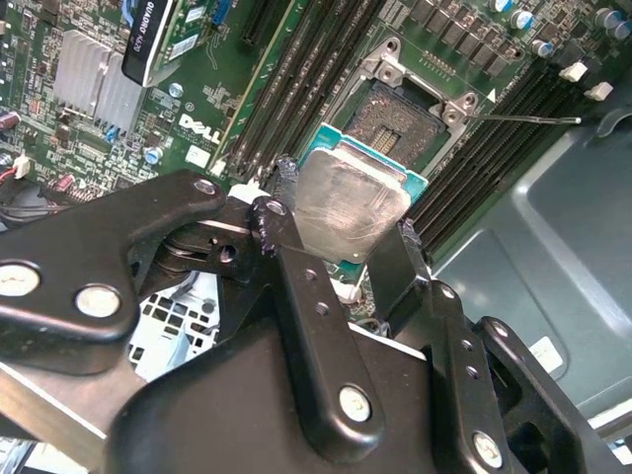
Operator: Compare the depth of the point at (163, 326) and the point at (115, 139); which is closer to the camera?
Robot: The point at (115, 139)
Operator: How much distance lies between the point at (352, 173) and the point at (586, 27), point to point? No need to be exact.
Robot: Approx. 17 cm
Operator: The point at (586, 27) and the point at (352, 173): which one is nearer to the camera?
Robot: The point at (352, 173)
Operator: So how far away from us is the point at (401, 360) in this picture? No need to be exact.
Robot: Approx. 9 cm
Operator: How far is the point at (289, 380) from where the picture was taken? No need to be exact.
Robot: Approx. 7 cm
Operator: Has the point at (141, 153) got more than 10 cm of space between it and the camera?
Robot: Yes
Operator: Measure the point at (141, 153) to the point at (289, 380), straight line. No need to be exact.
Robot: Approx. 22 cm
